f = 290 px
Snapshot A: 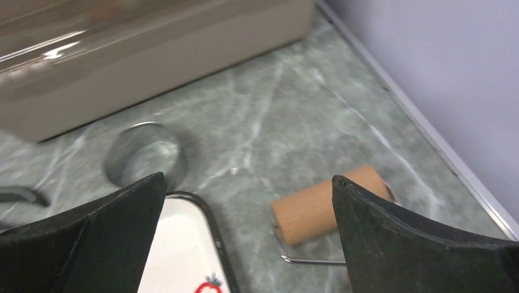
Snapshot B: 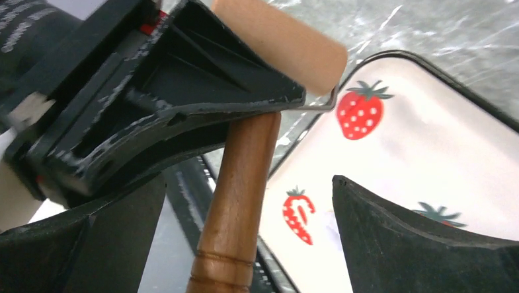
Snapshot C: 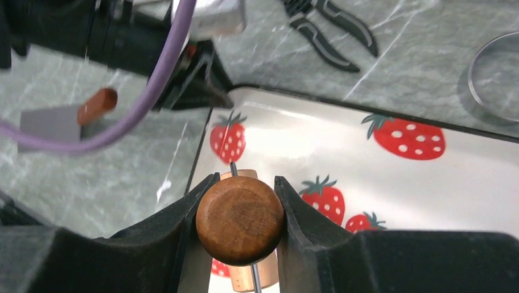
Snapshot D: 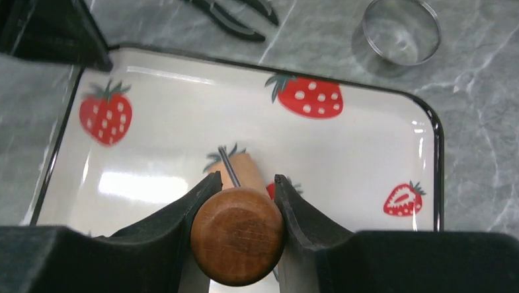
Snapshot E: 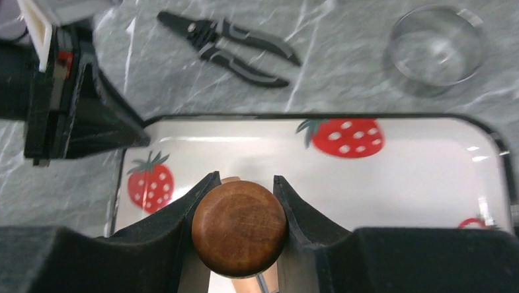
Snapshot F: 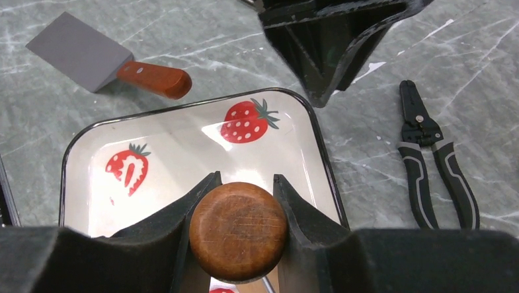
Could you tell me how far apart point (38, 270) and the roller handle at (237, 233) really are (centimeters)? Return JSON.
{"answer_cm": 5.7}
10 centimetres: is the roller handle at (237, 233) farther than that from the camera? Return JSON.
{"answer": false}
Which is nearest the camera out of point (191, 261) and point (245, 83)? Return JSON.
{"answer": "point (191, 261)"}
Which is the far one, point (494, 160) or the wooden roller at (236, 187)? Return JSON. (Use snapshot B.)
{"answer": "point (494, 160)"}
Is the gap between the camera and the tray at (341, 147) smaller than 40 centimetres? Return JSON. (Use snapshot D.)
{"answer": true}
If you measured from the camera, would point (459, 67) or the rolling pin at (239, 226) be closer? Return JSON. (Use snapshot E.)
{"answer": "rolling pin at (239, 226)"}
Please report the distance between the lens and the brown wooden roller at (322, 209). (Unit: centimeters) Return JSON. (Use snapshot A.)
{"answer_cm": 23.2}
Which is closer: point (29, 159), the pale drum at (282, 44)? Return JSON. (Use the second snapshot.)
{"answer": "point (29, 159)"}
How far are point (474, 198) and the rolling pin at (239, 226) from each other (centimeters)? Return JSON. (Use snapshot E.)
{"answer_cm": 25.7}
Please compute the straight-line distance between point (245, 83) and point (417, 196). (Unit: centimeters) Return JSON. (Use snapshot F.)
{"answer_cm": 21.6}
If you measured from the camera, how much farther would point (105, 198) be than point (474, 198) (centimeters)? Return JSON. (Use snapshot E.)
{"answer_cm": 4.3}
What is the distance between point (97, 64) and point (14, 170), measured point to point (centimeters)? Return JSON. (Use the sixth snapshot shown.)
{"answer_cm": 15.3}
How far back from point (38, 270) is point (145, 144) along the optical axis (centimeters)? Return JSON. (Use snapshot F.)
{"answer_cm": 27.7}
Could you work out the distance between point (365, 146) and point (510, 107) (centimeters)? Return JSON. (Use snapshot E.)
{"answer_cm": 14.1}
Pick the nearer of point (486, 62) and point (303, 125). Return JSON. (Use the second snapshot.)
{"answer": "point (486, 62)"}
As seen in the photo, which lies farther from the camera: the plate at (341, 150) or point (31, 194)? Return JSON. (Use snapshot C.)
{"answer": "point (31, 194)"}
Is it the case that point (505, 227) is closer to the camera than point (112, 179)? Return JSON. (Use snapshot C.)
{"answer": true}
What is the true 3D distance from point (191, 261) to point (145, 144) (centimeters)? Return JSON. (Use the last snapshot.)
{"answer_cm": 24.7}
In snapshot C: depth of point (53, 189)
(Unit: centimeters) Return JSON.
{"answer_cm": 43.2}
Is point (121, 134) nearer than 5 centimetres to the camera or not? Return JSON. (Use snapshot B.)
{"answer": false}
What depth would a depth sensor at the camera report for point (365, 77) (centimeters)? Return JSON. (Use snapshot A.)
{"answer_cm": 35.1}
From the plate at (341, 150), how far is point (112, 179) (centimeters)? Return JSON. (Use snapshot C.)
{"answer_cm": 31.3}
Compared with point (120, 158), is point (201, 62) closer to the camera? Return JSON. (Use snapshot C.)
{"answer": true}
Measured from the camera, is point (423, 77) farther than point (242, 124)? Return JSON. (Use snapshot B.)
{"answer": true}
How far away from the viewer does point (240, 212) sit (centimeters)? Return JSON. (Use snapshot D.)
{"answer_cm": 9.0}
